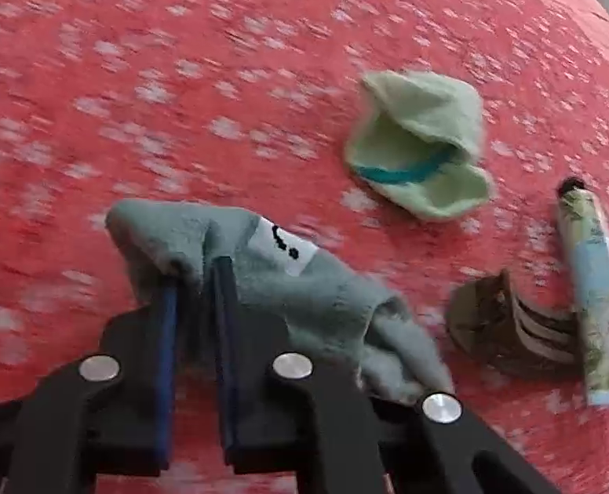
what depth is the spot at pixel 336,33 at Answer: 25.3 centimetres.
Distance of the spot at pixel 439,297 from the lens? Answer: 18.5 centimetres.
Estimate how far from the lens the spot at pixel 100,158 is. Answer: 16.8 centimetres.
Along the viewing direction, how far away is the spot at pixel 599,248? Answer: 19.7 centimetres.
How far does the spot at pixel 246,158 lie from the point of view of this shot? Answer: 18.9 centimetres.
